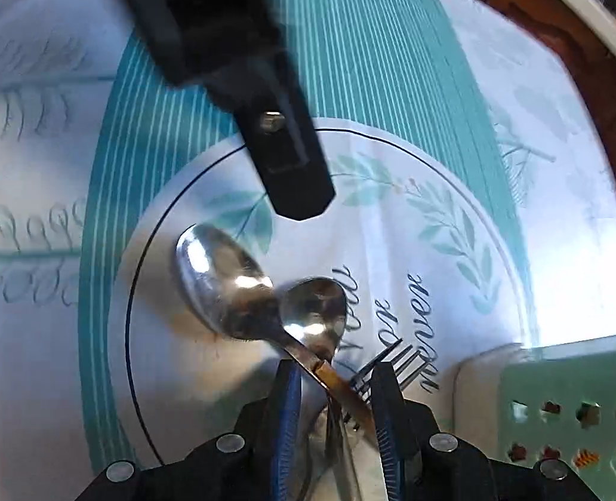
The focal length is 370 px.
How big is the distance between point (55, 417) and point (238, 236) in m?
0.104

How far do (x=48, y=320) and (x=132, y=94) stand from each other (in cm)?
10.8

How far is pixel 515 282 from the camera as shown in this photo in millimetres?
206

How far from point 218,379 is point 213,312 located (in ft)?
0.085

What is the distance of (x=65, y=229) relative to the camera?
12.4cm

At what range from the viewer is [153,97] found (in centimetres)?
15.5

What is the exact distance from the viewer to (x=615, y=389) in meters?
0.075

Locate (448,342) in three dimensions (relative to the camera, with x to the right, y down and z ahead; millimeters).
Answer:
(71, 46, 173)

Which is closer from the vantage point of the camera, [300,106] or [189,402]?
[300,106]

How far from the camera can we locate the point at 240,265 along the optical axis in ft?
0.449

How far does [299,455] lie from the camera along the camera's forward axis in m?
0.129

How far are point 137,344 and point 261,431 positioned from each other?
0.221 feet

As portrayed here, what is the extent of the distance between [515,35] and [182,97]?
1.377ft

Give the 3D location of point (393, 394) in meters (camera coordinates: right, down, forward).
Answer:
(0.024, 0.040, 0.096)

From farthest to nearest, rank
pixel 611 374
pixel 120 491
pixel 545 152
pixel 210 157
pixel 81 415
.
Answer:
pixel 545 152, pixel 210 157, pixel 81 415, pixel 611 374, pixel 120 491

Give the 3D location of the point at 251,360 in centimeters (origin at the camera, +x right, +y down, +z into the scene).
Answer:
(-2.2, 4.2, 13.7)

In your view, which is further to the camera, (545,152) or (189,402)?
(545,152)

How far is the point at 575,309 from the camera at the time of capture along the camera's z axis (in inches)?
9.03

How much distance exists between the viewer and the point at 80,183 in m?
0.132

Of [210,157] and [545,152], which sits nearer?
[210,157]

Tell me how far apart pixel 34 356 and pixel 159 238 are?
69 mm

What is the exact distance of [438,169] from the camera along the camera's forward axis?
206 mm

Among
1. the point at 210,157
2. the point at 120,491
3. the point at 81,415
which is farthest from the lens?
the point at 210,157
